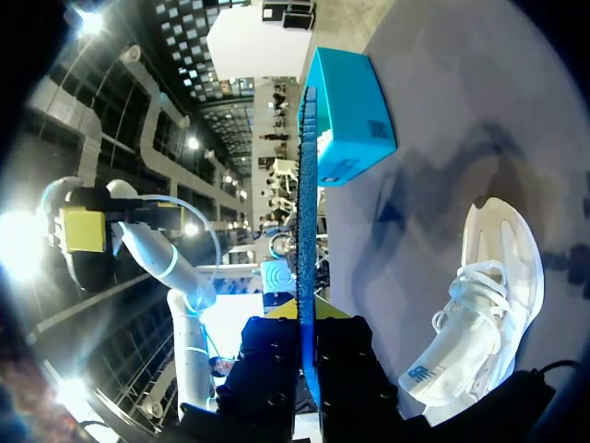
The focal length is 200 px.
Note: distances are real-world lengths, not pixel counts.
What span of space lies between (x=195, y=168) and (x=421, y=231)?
27.049 ft

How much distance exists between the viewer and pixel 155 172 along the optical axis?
183.02 inches

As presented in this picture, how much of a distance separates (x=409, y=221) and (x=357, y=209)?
245mm

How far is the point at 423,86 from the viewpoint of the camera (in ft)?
0.73

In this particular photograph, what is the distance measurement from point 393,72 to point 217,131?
8629 mm

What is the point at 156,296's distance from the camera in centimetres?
467.0

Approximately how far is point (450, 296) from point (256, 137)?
7.45m

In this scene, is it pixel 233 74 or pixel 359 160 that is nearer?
pixel 359 160

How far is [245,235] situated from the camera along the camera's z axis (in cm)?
714.0

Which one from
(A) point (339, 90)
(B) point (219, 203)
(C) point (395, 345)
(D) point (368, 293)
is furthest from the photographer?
(B) point (219, 203)

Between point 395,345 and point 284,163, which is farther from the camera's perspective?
point 284,163

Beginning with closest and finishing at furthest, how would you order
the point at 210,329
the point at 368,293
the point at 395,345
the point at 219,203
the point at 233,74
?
1. the point at 395,345
2. the point at 368,293
3. the point at 210,329
4. the point at 233,74
5. the point at 219,203

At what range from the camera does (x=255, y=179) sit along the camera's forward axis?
6765mm

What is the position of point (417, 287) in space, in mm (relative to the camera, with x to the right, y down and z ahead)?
(209, 116, 316)

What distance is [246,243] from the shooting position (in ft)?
23.11

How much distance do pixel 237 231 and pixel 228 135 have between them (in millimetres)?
4091

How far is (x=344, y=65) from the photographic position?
13.06 inches

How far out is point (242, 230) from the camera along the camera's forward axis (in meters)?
7.18

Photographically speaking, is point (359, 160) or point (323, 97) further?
point (323, 97)

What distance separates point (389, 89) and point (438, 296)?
42.1cm

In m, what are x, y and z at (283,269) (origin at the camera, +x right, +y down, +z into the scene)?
(-0.405, 0.717, 3.160)

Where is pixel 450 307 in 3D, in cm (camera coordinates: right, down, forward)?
(13.6, 7.7, 13.6)

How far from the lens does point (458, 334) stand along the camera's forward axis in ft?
0.35
